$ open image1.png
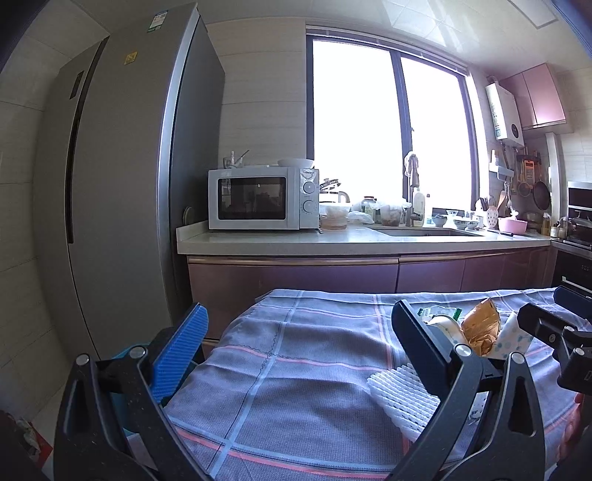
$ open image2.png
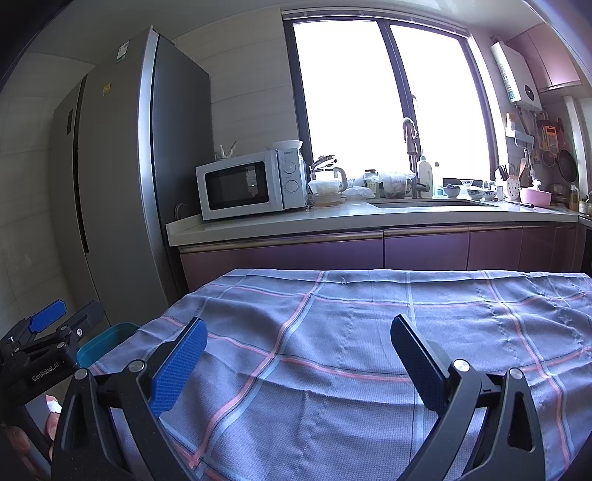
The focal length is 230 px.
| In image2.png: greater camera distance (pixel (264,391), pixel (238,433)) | pixel (264,391) |
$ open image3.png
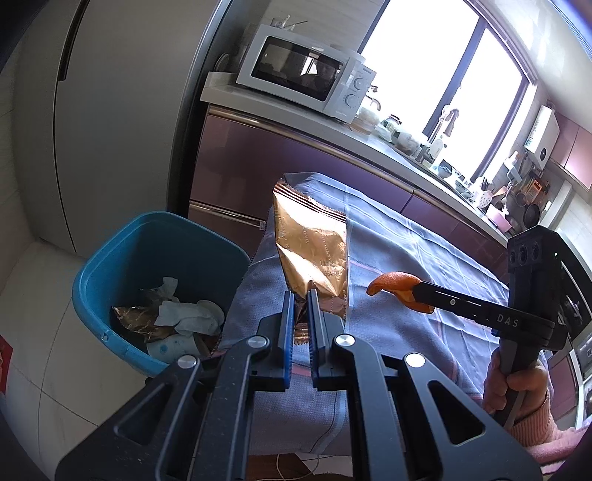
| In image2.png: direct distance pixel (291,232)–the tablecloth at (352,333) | 47.0cm |
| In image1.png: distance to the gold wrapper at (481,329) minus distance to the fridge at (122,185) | -32.8cm |
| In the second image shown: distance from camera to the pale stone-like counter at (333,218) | 68.0cm |
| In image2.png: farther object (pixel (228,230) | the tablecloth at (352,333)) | pixel (228,230) |
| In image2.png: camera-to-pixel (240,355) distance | 25.5cm |
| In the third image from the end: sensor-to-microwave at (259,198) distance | 87.8cm |
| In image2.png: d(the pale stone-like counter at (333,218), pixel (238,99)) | 101.4cm |
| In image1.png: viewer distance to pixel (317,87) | 125.2cm |
